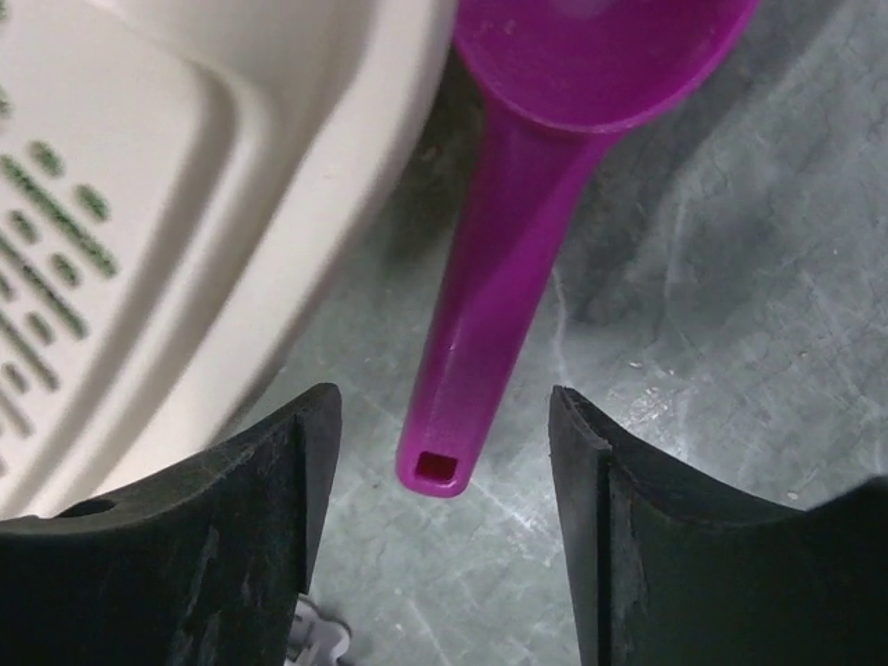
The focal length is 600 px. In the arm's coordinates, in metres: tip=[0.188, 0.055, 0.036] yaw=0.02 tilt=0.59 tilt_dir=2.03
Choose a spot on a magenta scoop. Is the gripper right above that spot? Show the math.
Magenta scoop: at (522, 276)
Where the gripper would land: (447, 401)
Offset right in the image ≈ 0.020 m
Offset up in the image ≈ 0.035 m
Image right, in the arm's axes = (cos(yaw), sin(yaw)) = (cos(0.02), sin(0.02)) = (1.000, 0.020)
Image up, in the arm's axes = (-sin(yaw), cos(yaw)) = (-0.020, 1.000)
Move = offset right * image right + offset up * image up = 0.020 * (1.000, 0.020) + 0.035 * (-0.020, 1.000) = (0.019, 0.035) m
Goal = tip + move = (0.188, 0.055) + (0.019, 0.035) = (0.207, 0.090) m
Distance to move = sqrt(0.019^2 + 0.035^2) = 0.040 m
Lined up (within 0.02 m)? 0.040 >= 0.02, so no
